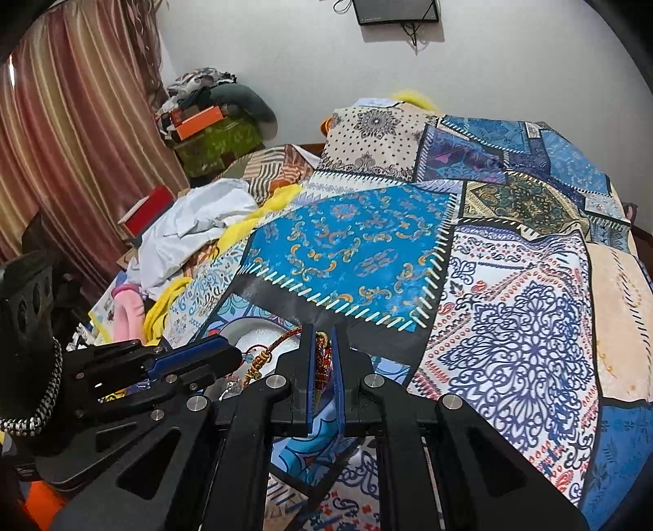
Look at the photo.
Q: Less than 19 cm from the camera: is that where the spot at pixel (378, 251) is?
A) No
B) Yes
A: A
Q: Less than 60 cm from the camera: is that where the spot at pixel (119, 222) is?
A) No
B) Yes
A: A
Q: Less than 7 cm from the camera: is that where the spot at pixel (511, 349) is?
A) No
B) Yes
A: A
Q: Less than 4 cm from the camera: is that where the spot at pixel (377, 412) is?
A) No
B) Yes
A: A
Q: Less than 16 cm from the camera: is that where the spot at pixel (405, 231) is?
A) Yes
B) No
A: B
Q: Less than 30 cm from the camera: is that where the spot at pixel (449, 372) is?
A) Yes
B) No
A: A
